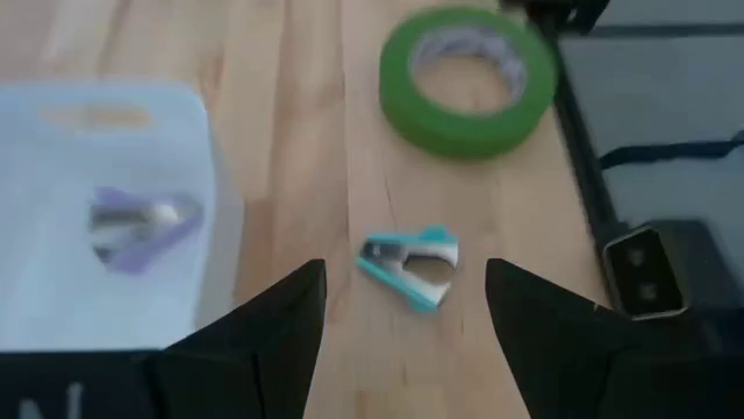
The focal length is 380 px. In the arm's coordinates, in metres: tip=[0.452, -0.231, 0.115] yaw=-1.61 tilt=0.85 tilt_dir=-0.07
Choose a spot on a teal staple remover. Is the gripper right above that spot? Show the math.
Teal staple remover: pixel (391, 248)
Spot straight below the gripper: (387, 343)
Gap right in the picture ≈ 0.002 m
Gap up in the picture ≈ 0.049 m
Picture right, in the arm's axes = (cos(yaw), sin(yaw)) = (cos(-1.61), sin(-1.61)) = (-0.039, -0.999)
Picture up, in the arm's axes = (-sin(yaw), cos(yaw)) = (0.999, -0.039)
Move = gap right * picture right + gap up * picture up = 0.002 * (-0.039, -0.999) + 0.049 * (0.999, -0.039) = (0.049, -0.004) m
New position = tip + move = (0.452, -0.231) + (0.049, -0.004) = (0.501, -0.235) m
Distance to move = sqrt(0.049^2 + (-0.004)^2) = 0.049 m
Lined up (within 0.02 m)? 0.049 >= 0.02, so no
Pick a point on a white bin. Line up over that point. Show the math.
White bin: pixel (76, 306)
Spot straight below the gripper: (387, 343)
Gap right in the picture ≈ -0.173 m
Gap up in the picture ≈ 0.017 m
Picture right, in the arm's axes = (cos(yaw), sin(yaw)) = (cos(-1.61), sin(-1.61)) = (-0.039, -0.999)
Picture up, in the arm's axes = (-sin(yaw), cos(yaw)) = (0.999, -0.039)
Move = gap right * picture right + gap up * picture up = -0.173 * (-0.039, -0.999) + 0.017 * (0.999, -0.039) = (0.024, 0.172) m
New position = tip + move = (0.452, -0.231) + (0.024, 0.172) = (0.476, -0.059) m
Distance to move = sqrt(0.024^2 + 0.172^2) = 0.174 m
Already lined up (within 0.02 m)? 0.174 >= 0.02, so no
